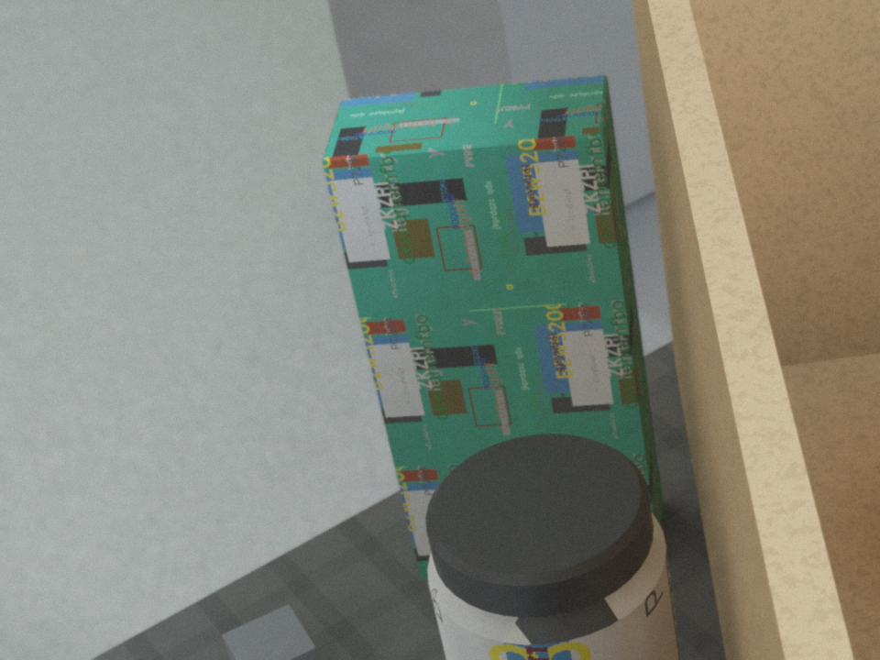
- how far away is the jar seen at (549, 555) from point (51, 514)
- 166.2 centimetres.
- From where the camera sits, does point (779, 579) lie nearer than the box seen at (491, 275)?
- Yep.
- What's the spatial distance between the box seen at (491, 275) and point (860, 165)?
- 16.4 centimetres.
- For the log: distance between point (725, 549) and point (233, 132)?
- 229.0 centimetres.
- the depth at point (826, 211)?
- 66.6 centimetres.
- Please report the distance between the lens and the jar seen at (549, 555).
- 46.4 centimetres.
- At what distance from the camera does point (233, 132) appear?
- 270.9 centimetres.
